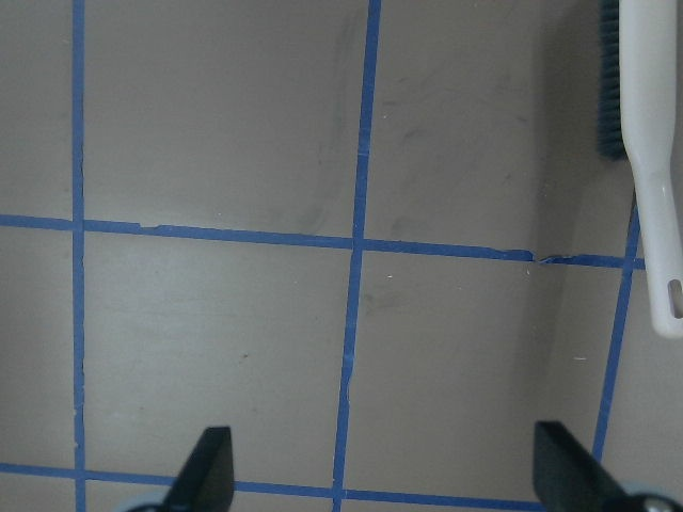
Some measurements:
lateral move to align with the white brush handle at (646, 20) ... Right 20.4cm
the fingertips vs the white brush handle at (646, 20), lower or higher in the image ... Lower
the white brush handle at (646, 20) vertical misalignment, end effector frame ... Up 20.8cm
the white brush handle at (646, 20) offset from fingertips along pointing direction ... 20.9cm
